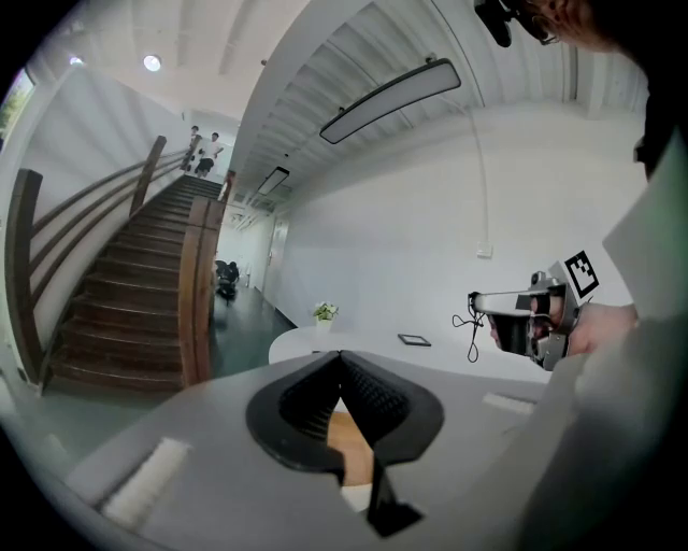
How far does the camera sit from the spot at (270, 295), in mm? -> About 3432 millimeters from the camera.
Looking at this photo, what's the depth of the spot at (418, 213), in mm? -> Maybe 1161 millimeters.
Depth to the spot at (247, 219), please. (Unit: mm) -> The spot at (247, 219) sits about 4378 millimeters away.
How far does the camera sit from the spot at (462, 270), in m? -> It's roughly 0.893 meters from the lens.
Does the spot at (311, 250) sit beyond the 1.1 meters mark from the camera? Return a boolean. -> True
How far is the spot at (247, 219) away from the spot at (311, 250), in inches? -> Around 134.9 inches, point to point.
